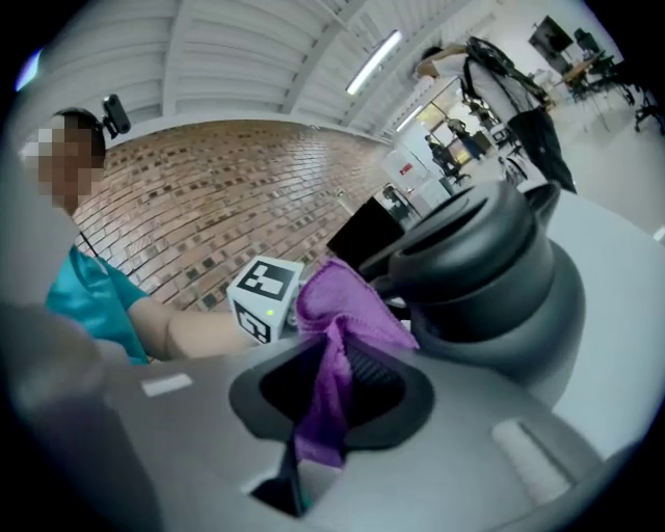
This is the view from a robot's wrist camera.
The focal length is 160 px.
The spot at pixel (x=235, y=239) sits 63 cm from the camera.
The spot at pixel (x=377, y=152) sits 294 cm from the camera.
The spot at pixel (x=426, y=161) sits 424 cm from the camera.
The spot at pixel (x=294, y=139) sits 130 cm from the camera.
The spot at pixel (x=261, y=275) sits 16 cm from the camera.
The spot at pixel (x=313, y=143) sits 145 cm from the camera.
